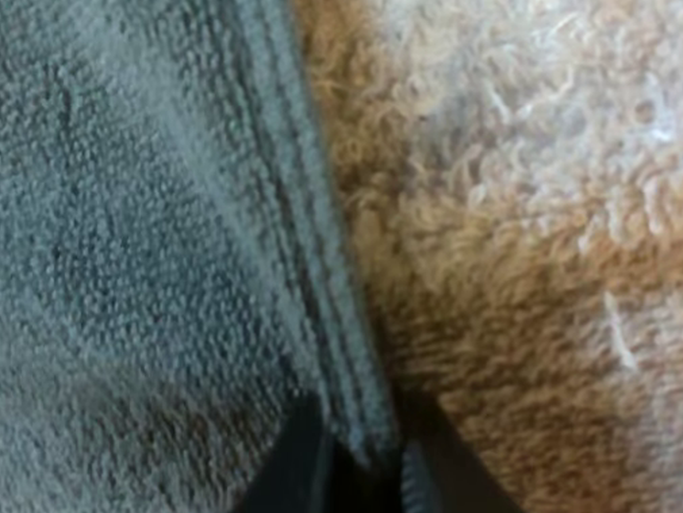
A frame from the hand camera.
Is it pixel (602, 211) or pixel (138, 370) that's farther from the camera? pixel (138, 370)
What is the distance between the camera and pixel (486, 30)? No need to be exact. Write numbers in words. one hundred four millimetres
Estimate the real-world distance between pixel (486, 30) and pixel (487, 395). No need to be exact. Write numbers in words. forty-seven millimetres
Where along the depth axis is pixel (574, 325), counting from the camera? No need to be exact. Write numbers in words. one hundred five millimetres
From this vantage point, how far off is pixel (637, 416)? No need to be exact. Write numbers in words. one hundred four millimetres
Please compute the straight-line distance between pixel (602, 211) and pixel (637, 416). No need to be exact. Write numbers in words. twenty-six millimetres
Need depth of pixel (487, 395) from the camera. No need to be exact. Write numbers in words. one hundred eight millimetres
